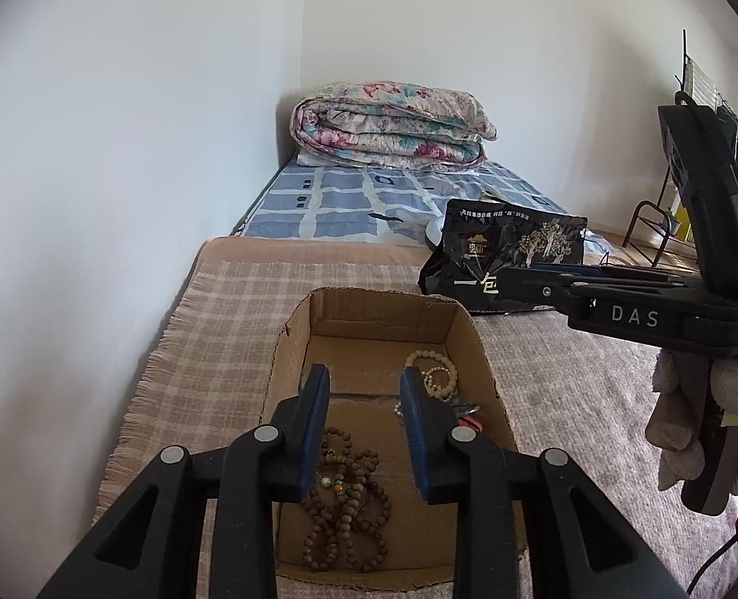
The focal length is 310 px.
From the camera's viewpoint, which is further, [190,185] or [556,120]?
[556,120]

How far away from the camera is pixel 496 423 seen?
21.7 cm

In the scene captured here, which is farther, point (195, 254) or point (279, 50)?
point (279, 50)

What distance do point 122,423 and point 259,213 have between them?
0.550m

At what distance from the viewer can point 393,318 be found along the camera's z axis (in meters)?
0.336

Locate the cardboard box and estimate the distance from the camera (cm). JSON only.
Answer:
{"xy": [483, 361], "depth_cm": 26.0}

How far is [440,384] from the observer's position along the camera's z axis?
0.302 metres

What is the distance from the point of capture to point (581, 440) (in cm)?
24.7

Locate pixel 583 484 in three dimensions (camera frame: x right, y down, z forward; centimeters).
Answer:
(5.1, 4.4, 5.2)

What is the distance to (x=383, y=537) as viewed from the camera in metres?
0.180

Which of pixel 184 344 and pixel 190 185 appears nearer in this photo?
pixel 184 344

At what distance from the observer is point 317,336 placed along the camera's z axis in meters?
0.340

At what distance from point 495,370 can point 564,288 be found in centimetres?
22.5

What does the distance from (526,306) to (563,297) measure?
12.11 inches

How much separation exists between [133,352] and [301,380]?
20.1 centimetres

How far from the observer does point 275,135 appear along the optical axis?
0.889 m

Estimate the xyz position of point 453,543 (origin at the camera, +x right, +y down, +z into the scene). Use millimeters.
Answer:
(65, 185, 177)

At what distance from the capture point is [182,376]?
0.910 feet
